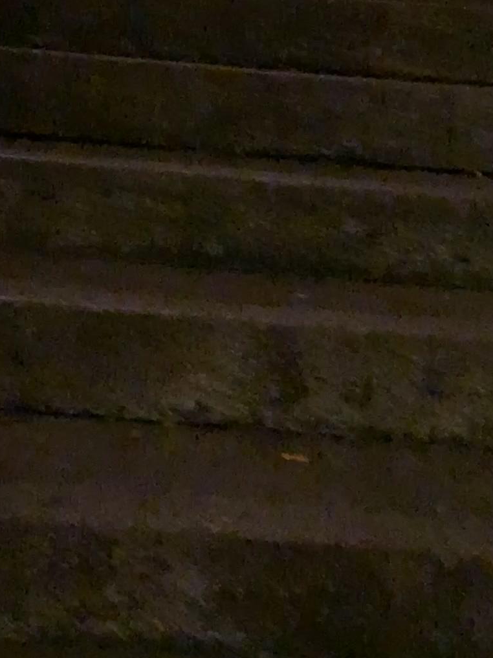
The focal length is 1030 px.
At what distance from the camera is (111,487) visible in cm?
128

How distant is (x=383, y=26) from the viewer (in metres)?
2.24

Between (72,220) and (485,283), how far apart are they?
2.30 feet

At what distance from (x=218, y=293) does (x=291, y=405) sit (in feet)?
0.71

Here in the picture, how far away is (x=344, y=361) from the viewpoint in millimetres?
1463

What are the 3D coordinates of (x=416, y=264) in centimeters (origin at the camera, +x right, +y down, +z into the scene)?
(29, -11, 170)

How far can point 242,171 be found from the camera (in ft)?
5.74

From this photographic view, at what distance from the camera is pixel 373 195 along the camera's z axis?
1.74 m

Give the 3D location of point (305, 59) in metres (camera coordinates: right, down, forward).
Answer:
(0.12, -0.57, 2.14)

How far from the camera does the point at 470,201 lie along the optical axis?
1786 millimetres

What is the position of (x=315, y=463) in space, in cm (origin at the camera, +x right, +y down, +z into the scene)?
(9, 18, 139)

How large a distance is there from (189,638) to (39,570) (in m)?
0.19

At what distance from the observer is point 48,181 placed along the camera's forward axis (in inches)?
69.6

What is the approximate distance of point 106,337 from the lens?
4.88ft

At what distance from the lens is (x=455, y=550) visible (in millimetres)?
1190
